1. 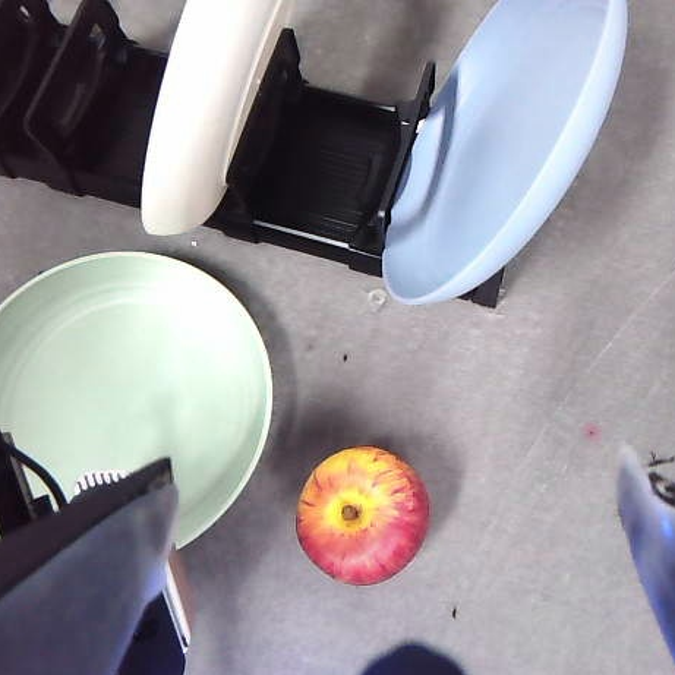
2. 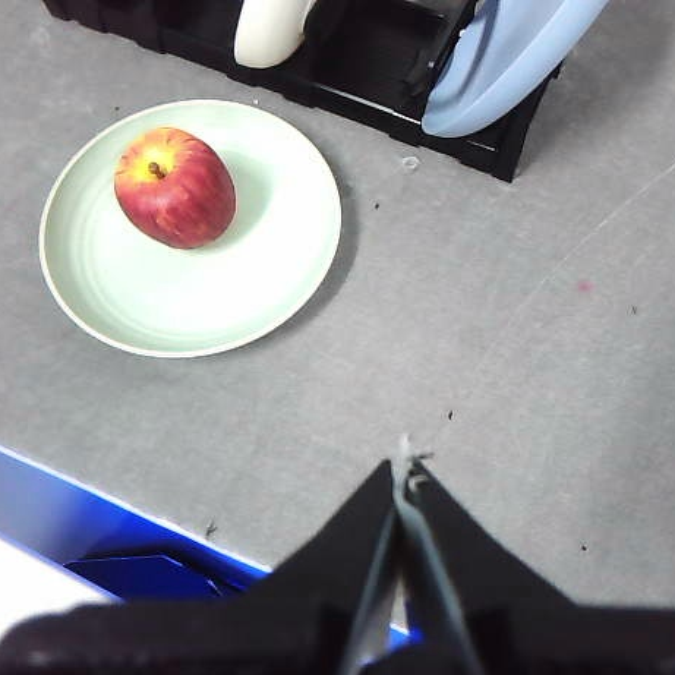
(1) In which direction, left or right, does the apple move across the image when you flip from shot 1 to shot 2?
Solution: left
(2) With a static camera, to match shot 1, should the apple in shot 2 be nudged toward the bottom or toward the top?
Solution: toward the bottom
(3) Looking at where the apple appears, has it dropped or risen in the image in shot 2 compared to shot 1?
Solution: risen
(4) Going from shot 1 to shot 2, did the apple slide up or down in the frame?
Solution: up
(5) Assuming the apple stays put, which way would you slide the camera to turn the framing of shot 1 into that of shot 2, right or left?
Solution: right
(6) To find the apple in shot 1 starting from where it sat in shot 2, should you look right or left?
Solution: right
